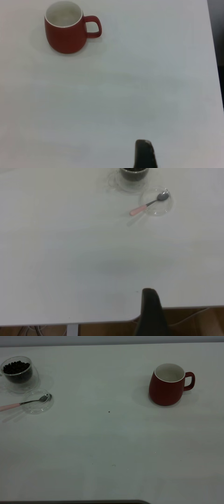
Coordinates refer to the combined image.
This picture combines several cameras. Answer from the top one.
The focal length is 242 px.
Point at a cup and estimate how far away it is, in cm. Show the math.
Pixel: (65, 28)
Edge pixels: (54, 3), (83, 46)
Span in pixels = sqrt((83 - 54)^2 + (46 - 3)^2) = 52 px
Actual span ≈ 11.2 cm
Distance = focal length * actual span / span in pixels = 242 * 11.2 / 52 = 52.1 cm
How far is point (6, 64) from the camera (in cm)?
55.7
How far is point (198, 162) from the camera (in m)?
0.468
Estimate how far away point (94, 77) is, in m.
0.548
